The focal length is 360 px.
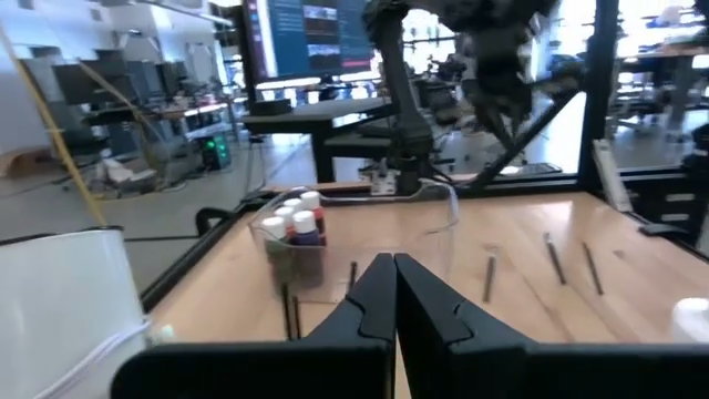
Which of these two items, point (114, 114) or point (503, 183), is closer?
point (503, 183)

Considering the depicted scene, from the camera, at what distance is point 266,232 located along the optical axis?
442mm

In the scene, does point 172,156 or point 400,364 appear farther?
point 172,156

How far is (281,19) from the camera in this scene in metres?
1.208

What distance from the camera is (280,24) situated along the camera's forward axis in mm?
1208

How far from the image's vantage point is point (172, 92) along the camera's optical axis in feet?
14.997

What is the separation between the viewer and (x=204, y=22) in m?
4.876

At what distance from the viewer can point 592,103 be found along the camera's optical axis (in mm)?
668

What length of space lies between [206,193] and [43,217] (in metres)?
1.443

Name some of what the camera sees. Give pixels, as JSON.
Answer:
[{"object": "tub", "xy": [366, 239]}]

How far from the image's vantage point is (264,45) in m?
1.171

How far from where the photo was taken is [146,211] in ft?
11.446

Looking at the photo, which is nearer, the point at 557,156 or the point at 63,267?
the point at 63,267

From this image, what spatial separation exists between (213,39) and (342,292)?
18.047ft

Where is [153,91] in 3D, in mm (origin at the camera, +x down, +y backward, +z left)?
(-1383, -4405, 2526)

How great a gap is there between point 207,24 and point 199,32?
0.170 metres

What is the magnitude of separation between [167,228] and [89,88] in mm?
2107

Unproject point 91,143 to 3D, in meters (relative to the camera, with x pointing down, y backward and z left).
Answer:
(-0.693, -4.126, 3.092)
